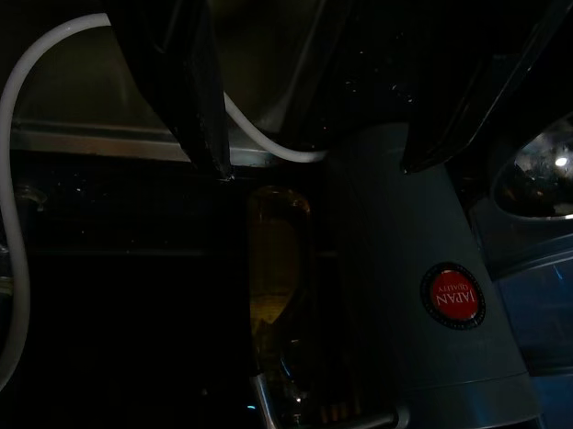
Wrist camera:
- Is the point at (120, 73) more than 200 mm from where the picture was taken? Write 1 for yes and 0 for no.
- 1
- does the point at (335, 73) exceed 490 mm in distance from the camera
Write 1 for yes and 0 for no.
- 0
- Distance between the point at (377, 315) and the point at (264, 317) please
Tell me briefly.
- Straight line: 140 mm.
- Depth-wise, the point at (491, 302) or the point at (554, 150): which comes first? Answer in a sentence.
- That would be the point at (491, 302).
- Estimate how far from the lens the point at (377, 315) is. Tell me briefly.
- 254 mm or so.
- How far off is the point at (335, 73) from the point at (491, 302)? Tell me briefly.
- About 195 mm.
- How far from the camera would you say the point at (41, 45) is? Tell me briefly.
- Around 313 mm.
